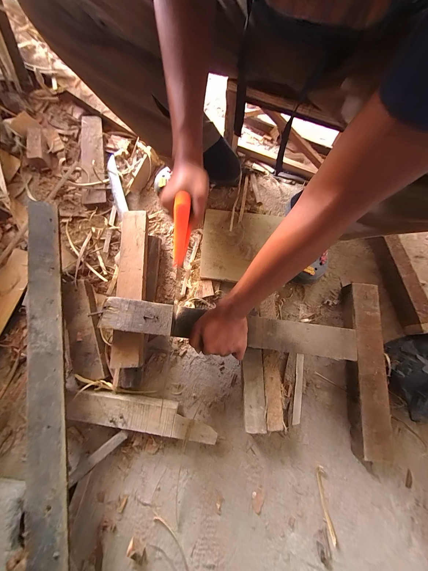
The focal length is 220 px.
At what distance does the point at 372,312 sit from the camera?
51.2 centimetres

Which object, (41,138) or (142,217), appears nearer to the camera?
(142,217)

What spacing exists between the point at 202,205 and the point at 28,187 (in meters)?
0.647

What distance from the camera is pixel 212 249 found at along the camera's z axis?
1.913 feet

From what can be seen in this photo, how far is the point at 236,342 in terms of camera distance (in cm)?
40.9

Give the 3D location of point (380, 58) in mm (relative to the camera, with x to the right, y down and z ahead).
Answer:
(216, -294, 282)

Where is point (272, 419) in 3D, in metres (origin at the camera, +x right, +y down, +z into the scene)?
(0.118, 0.272, 0.442)

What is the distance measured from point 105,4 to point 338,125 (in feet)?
1.453

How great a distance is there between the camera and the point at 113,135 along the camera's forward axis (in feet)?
2.252

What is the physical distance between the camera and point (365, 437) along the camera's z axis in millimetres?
446

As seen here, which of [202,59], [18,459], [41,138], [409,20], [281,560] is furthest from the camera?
[41,138]

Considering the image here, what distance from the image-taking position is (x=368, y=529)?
44.5cm

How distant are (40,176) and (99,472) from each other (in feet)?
2.681

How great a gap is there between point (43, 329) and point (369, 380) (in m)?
0.695

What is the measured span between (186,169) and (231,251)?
0.274 m

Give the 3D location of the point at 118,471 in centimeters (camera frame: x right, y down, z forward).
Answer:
(-20.8, 40.3, 47.3)

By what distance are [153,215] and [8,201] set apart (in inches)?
16.01

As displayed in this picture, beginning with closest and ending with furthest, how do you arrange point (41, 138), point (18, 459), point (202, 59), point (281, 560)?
point (202, 59) → point (281, 560) → point (18, 459) → point (41, 138)

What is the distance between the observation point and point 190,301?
1.797 ft

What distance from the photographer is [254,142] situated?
0.697 metres

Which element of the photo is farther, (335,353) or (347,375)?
(347,375)

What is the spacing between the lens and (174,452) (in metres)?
0.480

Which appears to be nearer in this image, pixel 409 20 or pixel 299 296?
pixel 409 20
